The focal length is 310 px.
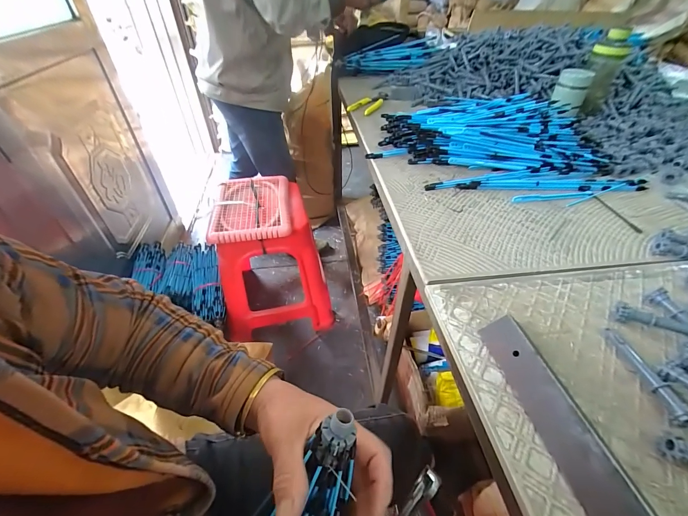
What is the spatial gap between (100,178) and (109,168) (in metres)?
0.060

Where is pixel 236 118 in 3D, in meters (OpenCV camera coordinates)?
(-0.362, -0.473, 1.058)

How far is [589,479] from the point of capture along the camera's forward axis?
22.5cm

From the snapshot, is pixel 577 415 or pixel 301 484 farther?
pixel 577 415

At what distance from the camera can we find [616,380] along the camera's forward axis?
29.1 centimetres

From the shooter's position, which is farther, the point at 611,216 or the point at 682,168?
the point at 682,168

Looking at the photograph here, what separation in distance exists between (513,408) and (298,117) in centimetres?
123.6

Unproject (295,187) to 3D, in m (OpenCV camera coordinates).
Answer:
(-0.167, -0.243, 1.075)

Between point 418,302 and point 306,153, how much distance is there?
0.824 metres

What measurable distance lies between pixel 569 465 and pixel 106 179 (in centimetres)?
136.4

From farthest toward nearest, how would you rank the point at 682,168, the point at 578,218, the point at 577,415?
the point at 682,168 → the point at 578,218 → the point at 577,415

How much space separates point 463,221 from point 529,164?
21.9 centimetres

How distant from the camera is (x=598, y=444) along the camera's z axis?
8.98 inches

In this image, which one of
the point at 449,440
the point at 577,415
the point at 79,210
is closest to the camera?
the point at 577,415

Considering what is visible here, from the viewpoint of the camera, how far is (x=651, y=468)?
0.239 meters

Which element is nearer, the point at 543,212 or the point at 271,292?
the point at 543,212

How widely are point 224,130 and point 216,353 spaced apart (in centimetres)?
219.3

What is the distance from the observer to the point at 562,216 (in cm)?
48.0

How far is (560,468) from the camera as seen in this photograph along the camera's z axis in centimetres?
23.9

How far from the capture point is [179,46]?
1.732 m

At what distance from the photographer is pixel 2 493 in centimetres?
13.4

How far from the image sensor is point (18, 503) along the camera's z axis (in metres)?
0.139

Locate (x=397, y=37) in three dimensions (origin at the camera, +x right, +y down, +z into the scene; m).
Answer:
(0.172, -0.704, 0.997)
